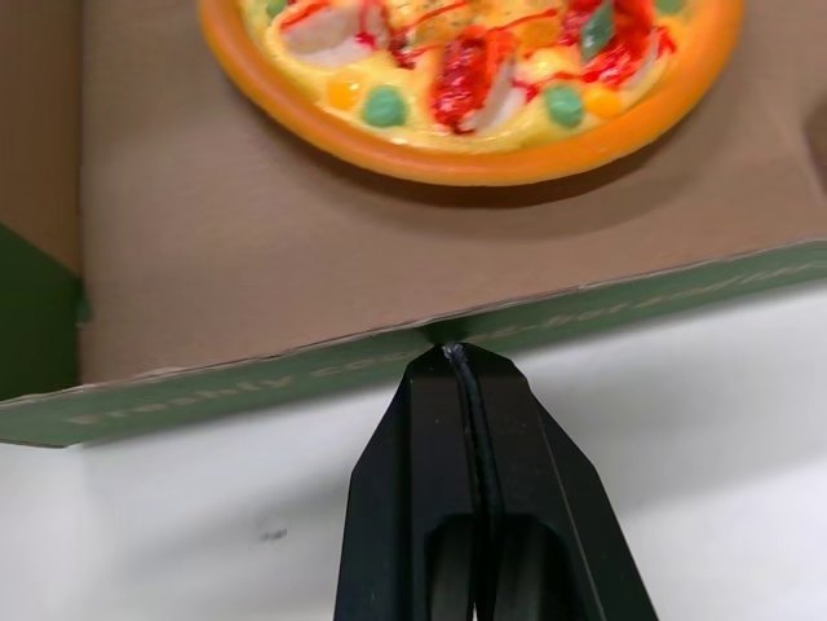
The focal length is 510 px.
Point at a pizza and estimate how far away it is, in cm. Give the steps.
Position in the image: (467, 76)
Edge pixels: (287, 76), (662, 76)
Span in pixels = 662 - 287 = 375 px
Physical span ~ 10.5 cm
Distance from the camera = focal length * physical span / span in pixels = 510 * 10.5 / 375 = 14.3 cm
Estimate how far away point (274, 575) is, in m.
0.116
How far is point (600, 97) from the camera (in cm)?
13.8
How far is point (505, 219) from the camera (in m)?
0.146
